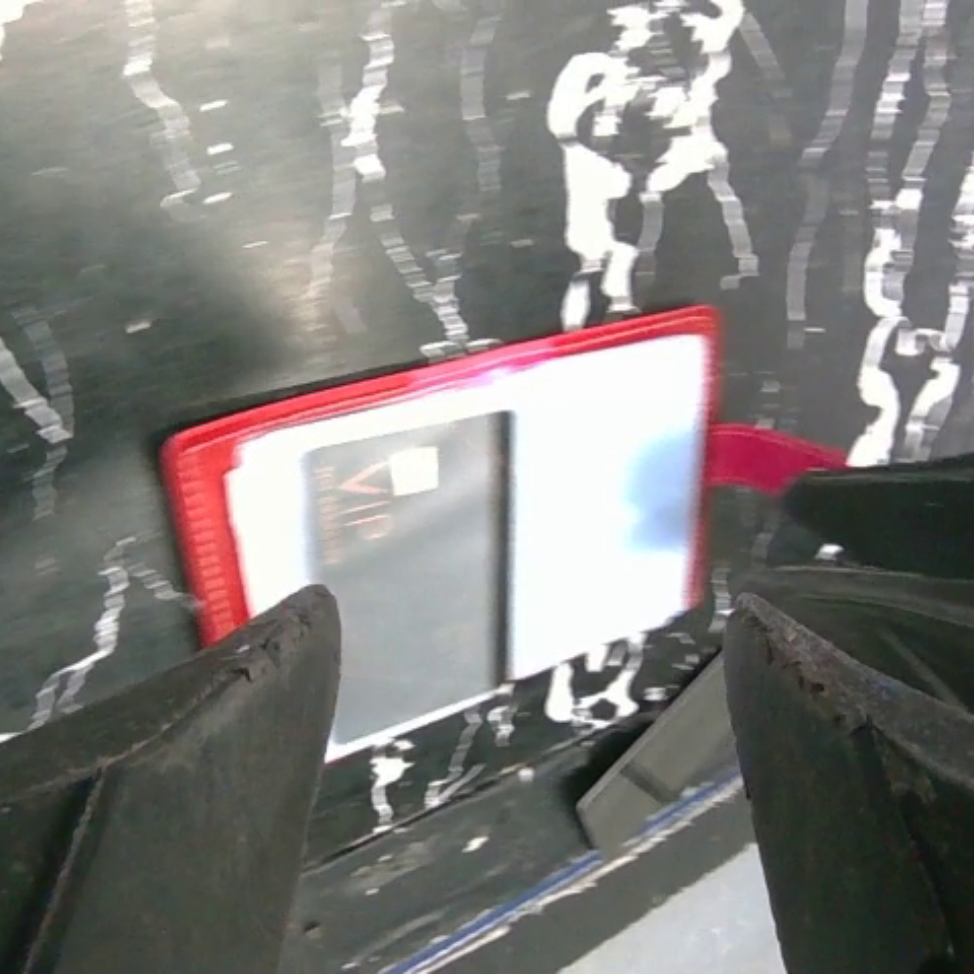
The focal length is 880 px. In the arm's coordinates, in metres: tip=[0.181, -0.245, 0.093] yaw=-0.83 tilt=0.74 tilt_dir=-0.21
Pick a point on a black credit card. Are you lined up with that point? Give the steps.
Black credit card: pixel (404, 488)
Going straight down, the gripper lands at: (353, 463)
Offset right in the image ~ 0.012 m
Offset up in the image ~ -0.009 m
Image right, in the arm's axes = (cos(yaw), sin(yaw)) = (cos(-0.83), sin(-0.83)) = (0.675, -0.738)
Image up, in the arm's axes = (-sin(yaw), cos(yaw)) = (0.738, 0.675)
Move = offset right * image right + offset up * image up = 0.012 * (0.675, -0.738) + (-0.009) * (0.738, 0.675) = (0.001, -0.015) m
New position = tip + move = (0.181, -0.245) + (0.001, -0.015) = (0.182, -0.260) m
Distance to move = sqrt(0.001**2 + (-0.015)**2) = 0.015 m
Lined up (within 0.02 m)? 0.015 < 0.02, so yes
